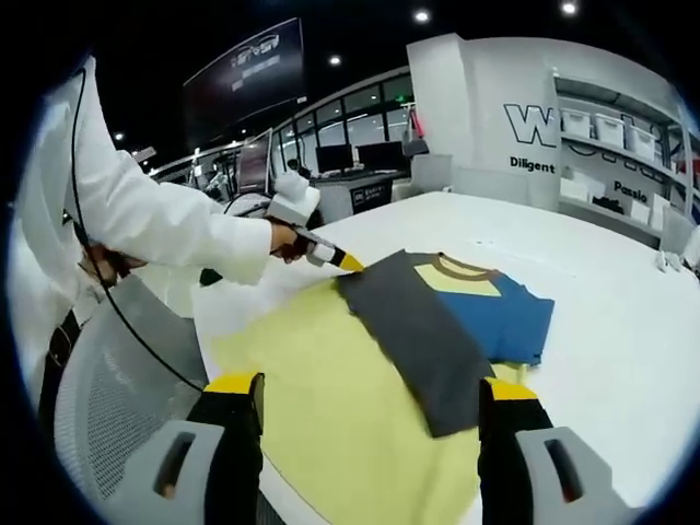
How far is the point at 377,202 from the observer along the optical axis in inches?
94.51

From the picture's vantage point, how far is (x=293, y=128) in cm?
478.9

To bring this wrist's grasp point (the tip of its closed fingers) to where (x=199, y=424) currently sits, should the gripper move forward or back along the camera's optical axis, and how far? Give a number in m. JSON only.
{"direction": "back", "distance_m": 0.075}

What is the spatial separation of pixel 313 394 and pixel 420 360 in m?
0.121

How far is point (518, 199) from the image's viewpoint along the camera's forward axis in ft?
2.929

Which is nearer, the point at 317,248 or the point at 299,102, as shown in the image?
the point at 317,248

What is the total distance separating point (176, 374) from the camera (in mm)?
211

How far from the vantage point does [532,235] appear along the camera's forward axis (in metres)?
0.513

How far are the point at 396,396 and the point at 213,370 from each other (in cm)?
24.1

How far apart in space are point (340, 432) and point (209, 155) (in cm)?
643.0

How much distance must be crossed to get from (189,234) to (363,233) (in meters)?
0.471

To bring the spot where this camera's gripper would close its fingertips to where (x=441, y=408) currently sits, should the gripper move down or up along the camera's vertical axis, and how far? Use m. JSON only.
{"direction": "down", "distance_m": 0.069}

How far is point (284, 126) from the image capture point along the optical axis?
4.939 metres

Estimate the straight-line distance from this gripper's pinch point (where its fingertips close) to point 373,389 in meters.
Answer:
0.108

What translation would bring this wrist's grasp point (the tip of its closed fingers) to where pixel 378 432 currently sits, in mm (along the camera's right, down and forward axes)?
(3, 88, 43)

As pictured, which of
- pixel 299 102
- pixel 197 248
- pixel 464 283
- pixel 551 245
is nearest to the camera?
pixel 197 248

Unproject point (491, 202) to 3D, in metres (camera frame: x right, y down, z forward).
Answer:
(0.564, -0.307, 0.865)

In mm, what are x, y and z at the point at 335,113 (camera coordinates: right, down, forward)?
(-554, -3233, 3835)

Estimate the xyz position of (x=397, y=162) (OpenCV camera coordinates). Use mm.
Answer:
(472, -1491, 2838)

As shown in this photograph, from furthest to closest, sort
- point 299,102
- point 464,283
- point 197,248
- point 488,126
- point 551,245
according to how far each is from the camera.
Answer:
point 488,126
point 299,102
point 551,245
point 464,283
point 197,248

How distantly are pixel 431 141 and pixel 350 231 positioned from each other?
2.255 meters

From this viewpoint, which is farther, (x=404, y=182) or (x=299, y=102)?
(x=404, y=182)

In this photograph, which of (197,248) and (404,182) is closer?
(197,248)

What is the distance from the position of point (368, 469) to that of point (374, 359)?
0.130 metres

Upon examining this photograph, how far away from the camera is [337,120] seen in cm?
390.2

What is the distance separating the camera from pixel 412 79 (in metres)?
1.997

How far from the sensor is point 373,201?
236.3cm
